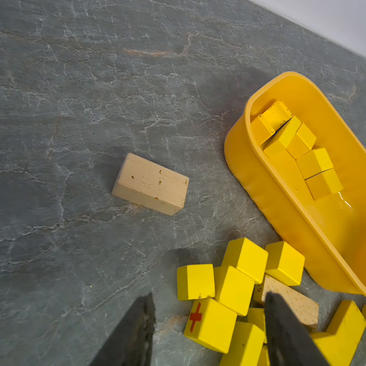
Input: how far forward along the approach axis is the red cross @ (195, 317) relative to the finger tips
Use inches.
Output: 2.9
